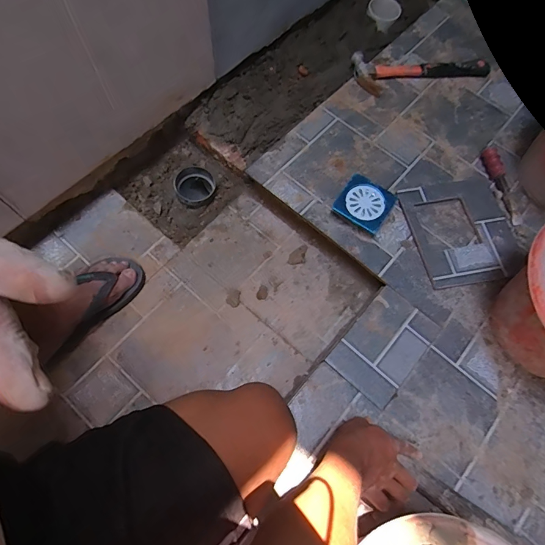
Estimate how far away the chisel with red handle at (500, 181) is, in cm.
80.0
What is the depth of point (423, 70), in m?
0.903
